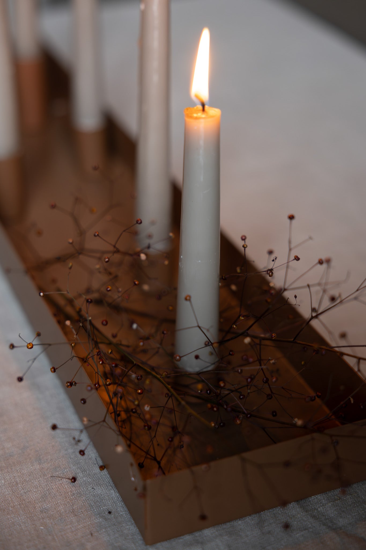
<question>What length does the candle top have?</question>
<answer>18 millimeters</answer>
